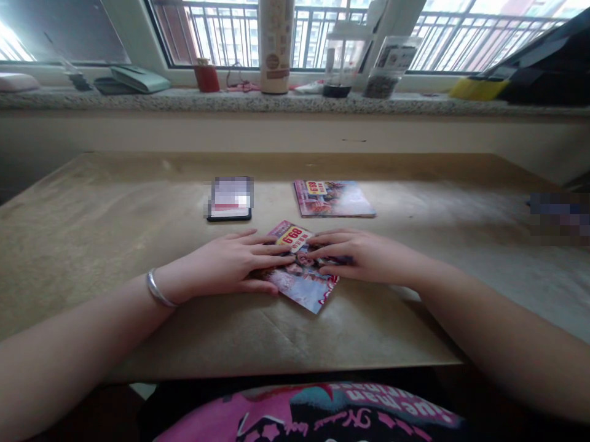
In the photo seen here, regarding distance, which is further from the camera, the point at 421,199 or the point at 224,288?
the point at 421,199

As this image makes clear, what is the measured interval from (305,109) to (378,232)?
390 millimetres

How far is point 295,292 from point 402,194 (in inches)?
14.30

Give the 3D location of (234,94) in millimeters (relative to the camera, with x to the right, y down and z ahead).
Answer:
(-135, -377, 430)

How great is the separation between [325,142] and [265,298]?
0.54 meters

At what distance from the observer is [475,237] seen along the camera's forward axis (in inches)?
14.28

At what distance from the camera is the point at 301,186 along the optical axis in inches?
17.12

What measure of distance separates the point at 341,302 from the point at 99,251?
0.36 metres

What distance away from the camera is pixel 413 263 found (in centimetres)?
22.5

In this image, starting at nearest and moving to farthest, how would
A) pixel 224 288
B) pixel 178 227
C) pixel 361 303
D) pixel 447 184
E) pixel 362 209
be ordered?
pixel 224 288 → pixel 361 303 → pixel 178 227 → pixel 362 209 → pixel 447 184

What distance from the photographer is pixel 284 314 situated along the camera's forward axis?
23.5cm

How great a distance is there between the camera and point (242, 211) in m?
0.35

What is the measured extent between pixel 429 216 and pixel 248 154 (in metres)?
0.47

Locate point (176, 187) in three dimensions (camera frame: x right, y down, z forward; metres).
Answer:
(-0.256, -0.097, 0.400)

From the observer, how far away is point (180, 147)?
1.723ft

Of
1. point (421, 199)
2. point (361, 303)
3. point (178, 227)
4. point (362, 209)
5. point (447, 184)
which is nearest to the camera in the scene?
point (361, 303)

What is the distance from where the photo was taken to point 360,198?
1.388ft

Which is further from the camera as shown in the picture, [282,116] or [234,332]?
[282,116]

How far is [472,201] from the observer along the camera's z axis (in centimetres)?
44.9

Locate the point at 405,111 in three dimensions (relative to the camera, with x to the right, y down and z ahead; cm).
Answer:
(24.9, -33.5, 48.2)

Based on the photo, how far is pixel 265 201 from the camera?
392 millimetres

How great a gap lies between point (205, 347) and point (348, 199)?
378 millimetres

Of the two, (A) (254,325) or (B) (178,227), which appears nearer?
(A) (254,325)
